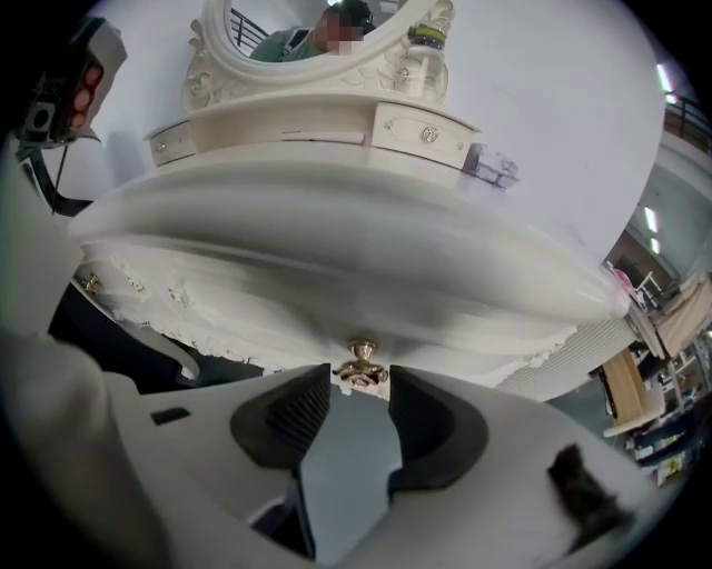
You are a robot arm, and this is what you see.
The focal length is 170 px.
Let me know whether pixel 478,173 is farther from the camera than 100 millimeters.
yes
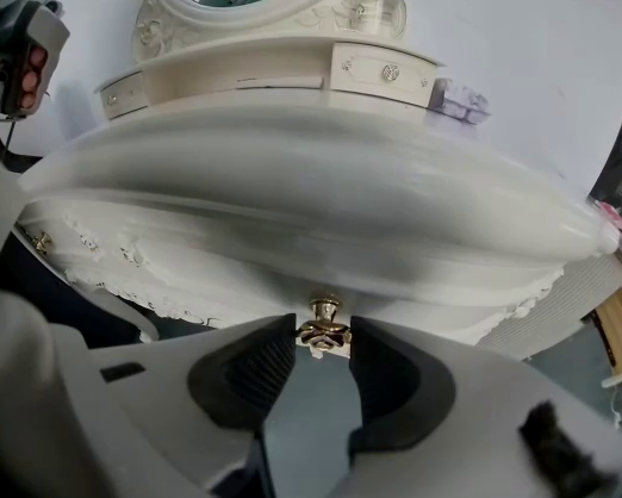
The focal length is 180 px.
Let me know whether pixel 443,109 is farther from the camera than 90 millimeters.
yes
